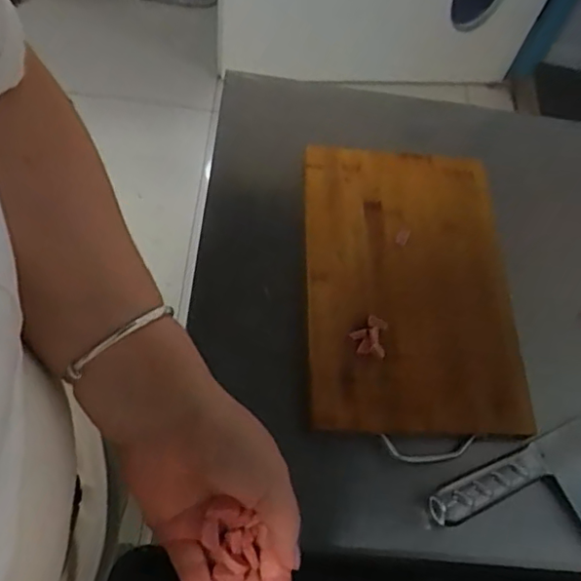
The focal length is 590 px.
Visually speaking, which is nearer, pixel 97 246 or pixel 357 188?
pixel 97 246

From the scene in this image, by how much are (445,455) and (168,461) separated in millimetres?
270

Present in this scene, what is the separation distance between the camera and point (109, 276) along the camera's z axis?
30.6 cm

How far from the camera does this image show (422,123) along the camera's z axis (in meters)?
0.662

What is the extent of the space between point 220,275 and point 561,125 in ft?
1.439

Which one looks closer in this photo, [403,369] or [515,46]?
[403,369]

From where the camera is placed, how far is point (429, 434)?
19.26 inches

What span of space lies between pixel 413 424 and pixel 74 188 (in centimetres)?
32.8

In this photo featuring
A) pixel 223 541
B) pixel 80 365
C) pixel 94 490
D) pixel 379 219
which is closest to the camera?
pixel 80 365

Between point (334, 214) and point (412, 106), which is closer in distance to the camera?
point (334, 214)

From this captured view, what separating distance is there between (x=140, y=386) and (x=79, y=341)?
0.038 m

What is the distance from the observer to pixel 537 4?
4.971 ft

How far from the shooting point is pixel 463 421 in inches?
19.36

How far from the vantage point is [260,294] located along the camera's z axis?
0.539m

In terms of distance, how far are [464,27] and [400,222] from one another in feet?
3.947

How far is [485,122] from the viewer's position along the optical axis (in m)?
0.682

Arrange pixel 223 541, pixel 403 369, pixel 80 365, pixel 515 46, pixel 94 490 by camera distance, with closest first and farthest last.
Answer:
pixel 80 365, pixel 223 541, pixel 94 490, pixel 403 369, pixel 515 46

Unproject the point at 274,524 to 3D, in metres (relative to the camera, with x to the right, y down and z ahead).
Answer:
(-0.009, 0.128, 0.321)

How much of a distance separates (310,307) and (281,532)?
0.231m

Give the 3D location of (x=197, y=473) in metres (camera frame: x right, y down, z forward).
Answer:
(-0.048, 0.094, 0.301)

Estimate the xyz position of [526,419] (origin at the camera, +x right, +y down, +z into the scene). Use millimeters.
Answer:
(198, 108, 491)

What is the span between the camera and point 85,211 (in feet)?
1.012

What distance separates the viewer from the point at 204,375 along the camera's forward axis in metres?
0.312
